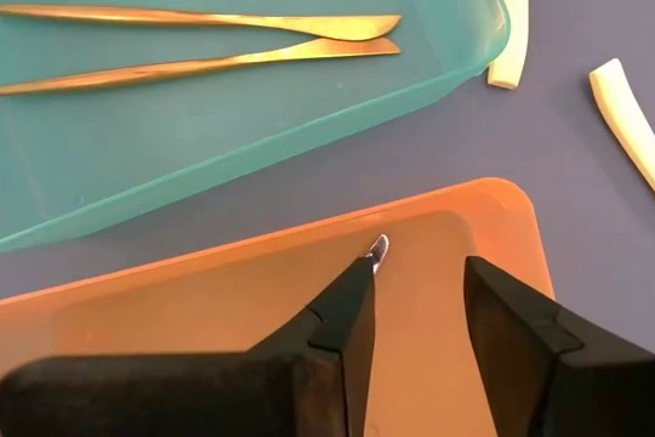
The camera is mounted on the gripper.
If the image were cropped to keep only x < width / 2, would the part of the teal tray at (103, 153) be cut out?
no
Nudging the silver knife at (615, 98) sideways with fingers on its left side in the camera's view: toward the gripper or away from the gripper?
away from the gripper
Turning the image 90 degrees counterclockwise, in which half would the silver knife at (615, 98) land, bottom or top?
top
